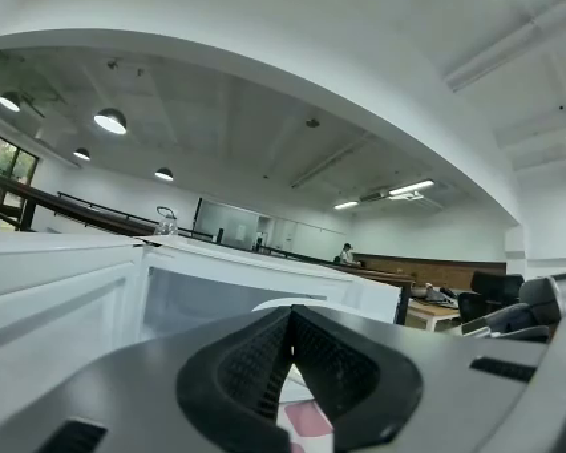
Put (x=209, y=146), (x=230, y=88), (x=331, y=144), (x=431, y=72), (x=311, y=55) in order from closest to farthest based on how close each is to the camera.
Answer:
(x=311, y=55)
(x=431, y=72)
(x=230, y=88)
(x=331, y=144)
(x=209, y=146)

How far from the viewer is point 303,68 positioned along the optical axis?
114.3 cm

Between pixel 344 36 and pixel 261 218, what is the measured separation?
4591mm

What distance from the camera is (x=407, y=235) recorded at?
4.799 meters

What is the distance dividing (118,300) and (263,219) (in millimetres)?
5317

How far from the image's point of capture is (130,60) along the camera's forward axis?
82.11 inches

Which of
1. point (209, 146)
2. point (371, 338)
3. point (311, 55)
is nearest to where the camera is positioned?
point (371, 338)

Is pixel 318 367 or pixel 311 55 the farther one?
pixel 311 55

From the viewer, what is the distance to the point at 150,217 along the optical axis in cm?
488.6

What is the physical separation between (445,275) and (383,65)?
14.434ft

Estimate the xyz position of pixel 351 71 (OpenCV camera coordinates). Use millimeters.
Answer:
(555, -1245, 1290)

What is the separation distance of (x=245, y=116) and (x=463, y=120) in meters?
3.479

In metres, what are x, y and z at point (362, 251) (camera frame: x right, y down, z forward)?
(2.293, 0.764, 5.637)

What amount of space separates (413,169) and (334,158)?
5.805 ft

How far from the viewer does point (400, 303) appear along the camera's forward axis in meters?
1.395

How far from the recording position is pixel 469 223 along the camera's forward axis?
11.330 ft

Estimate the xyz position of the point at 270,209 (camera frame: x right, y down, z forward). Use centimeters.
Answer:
(-34.8, -47.1, 549.4)

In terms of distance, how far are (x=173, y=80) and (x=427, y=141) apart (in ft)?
12.208

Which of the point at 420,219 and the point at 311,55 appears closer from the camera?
the point at 311,55

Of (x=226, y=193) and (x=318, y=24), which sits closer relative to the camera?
(x=318, y=24)

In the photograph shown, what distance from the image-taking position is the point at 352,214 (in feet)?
19.167

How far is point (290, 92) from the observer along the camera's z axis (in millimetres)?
1266

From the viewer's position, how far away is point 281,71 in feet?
3.593
